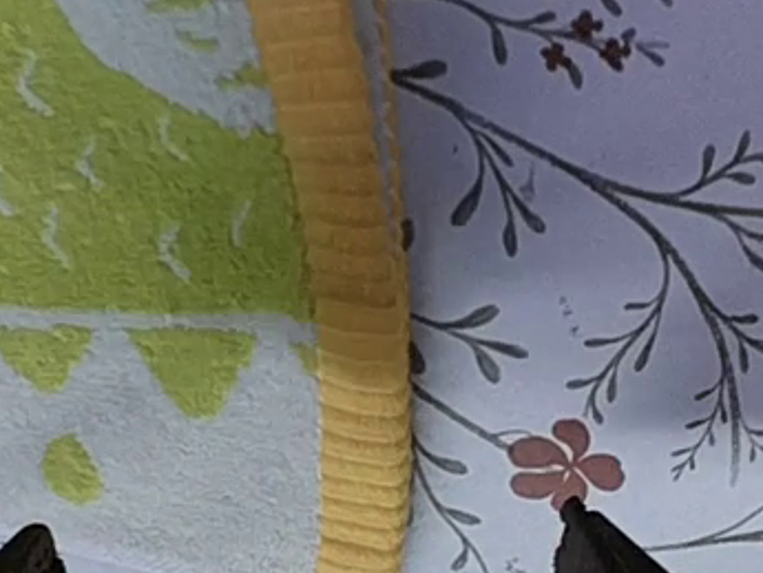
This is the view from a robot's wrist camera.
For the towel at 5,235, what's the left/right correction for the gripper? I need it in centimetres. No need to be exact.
left 6 centimetres
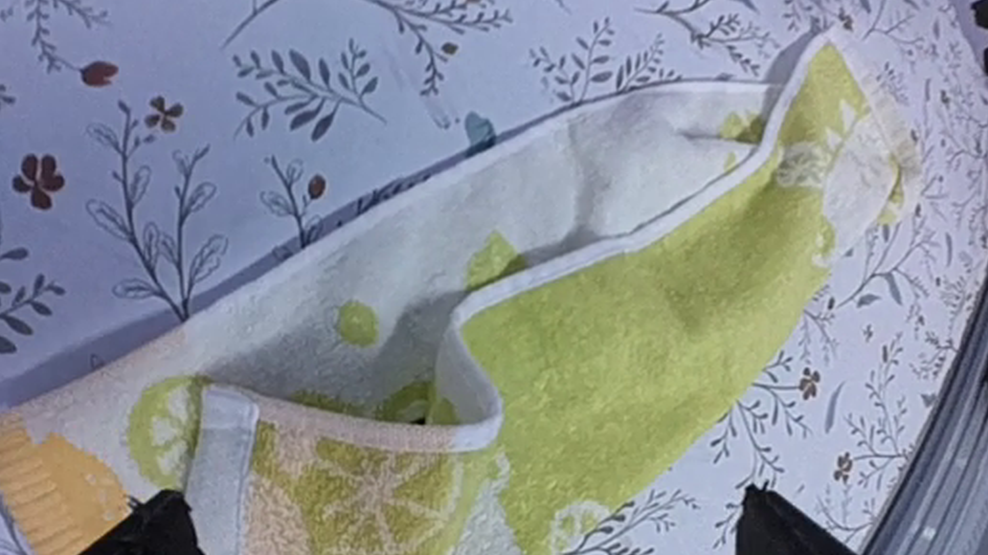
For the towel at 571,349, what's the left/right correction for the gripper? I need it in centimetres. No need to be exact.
right 4 centimetres
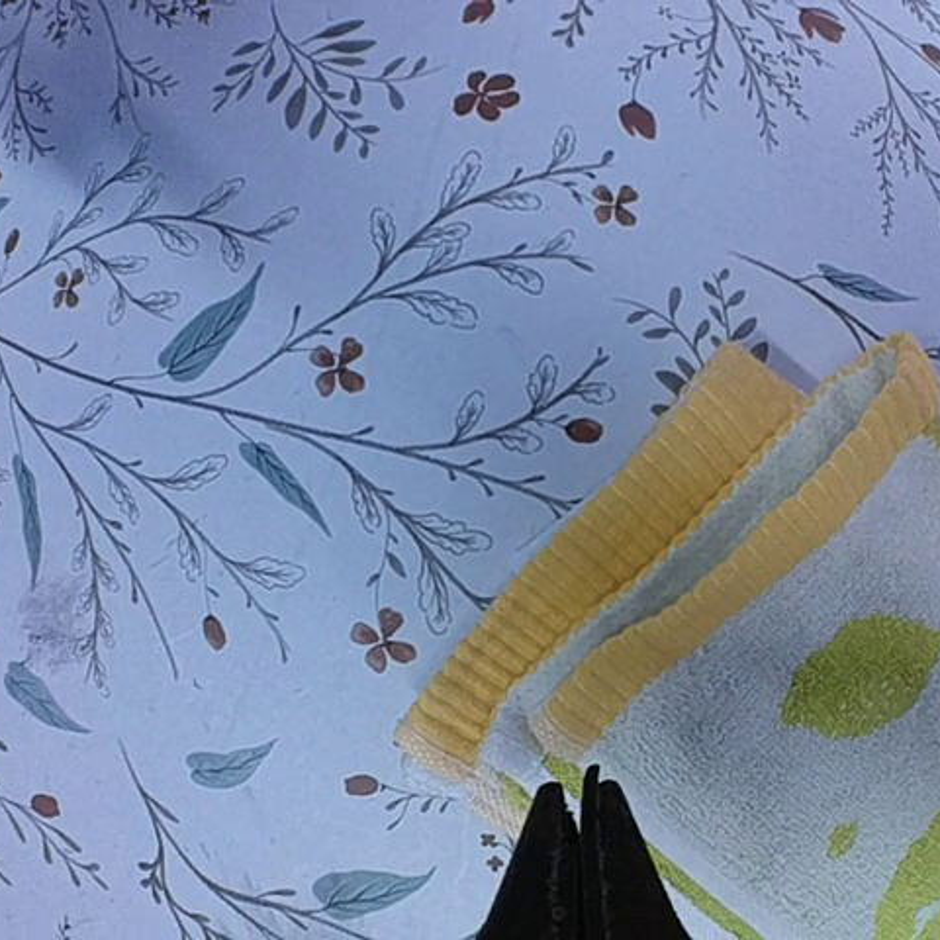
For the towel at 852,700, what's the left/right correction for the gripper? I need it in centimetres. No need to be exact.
right 6 centimetres
